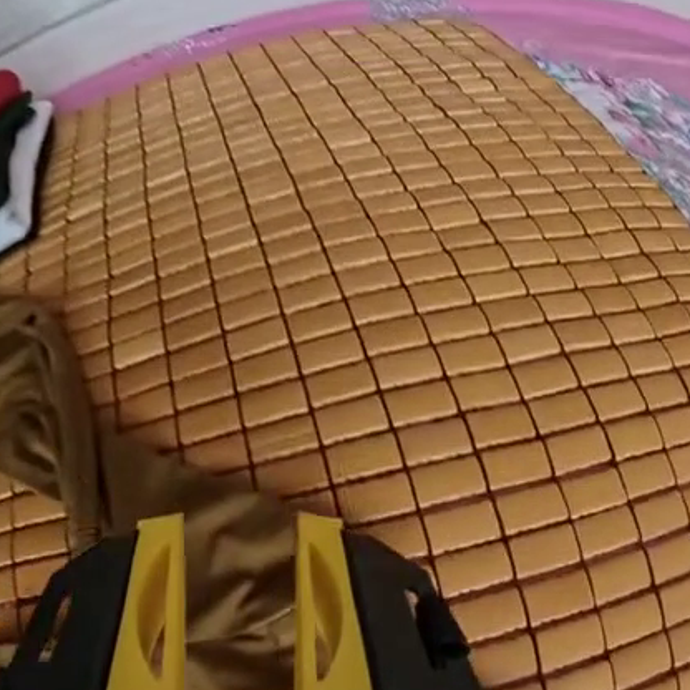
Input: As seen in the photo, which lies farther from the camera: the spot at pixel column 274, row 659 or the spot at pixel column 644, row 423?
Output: the spot at pixel column 644, row 423
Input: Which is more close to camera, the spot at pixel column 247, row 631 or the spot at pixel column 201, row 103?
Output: the spot at pixel column 247, row 631
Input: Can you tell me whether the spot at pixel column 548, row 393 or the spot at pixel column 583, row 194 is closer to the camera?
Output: the spot at pixel column 548, row 393
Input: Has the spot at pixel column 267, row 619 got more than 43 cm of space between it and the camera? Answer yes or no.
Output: no
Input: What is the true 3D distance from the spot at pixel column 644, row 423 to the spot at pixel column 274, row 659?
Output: 23.0 cm
